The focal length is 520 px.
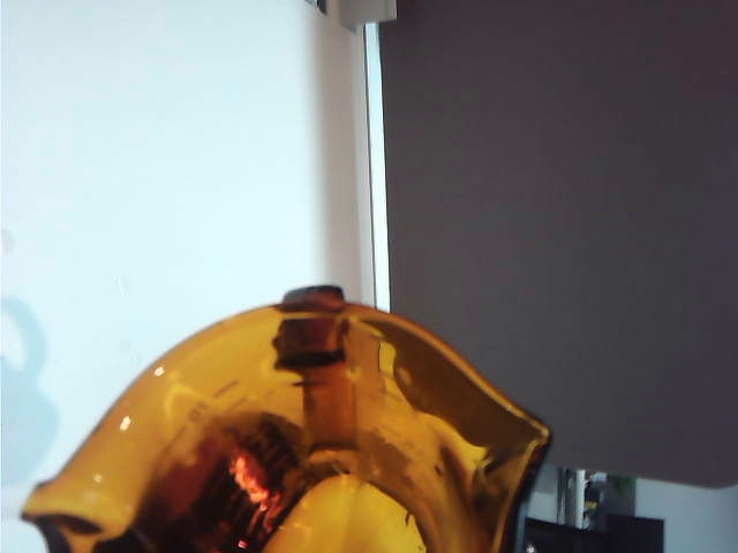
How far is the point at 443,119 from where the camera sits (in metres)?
0.503

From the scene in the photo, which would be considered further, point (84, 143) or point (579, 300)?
point (579, 300)

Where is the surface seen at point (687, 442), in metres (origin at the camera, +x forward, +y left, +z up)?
(0.435, -0.258, -0.139)

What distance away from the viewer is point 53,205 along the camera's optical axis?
0.247 m

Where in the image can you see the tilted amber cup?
(311, 449)

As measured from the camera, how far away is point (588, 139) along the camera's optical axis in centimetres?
44.8

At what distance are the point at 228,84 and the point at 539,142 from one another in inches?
10.54

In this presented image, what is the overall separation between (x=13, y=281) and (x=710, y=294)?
1.524 feet

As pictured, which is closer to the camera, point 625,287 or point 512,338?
point 625,287

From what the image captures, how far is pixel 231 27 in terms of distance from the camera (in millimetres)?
361

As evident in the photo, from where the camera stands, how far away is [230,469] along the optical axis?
0.081 meters

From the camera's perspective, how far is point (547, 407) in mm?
483

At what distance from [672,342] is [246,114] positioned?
38.1 cm

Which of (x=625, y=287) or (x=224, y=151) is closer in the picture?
(x=224, y=151)

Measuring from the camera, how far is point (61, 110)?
0.821 feet

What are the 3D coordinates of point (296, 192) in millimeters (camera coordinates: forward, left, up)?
(434, 65, 68)

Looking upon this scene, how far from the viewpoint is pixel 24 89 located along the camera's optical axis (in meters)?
0.234

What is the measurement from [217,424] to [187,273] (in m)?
0.264
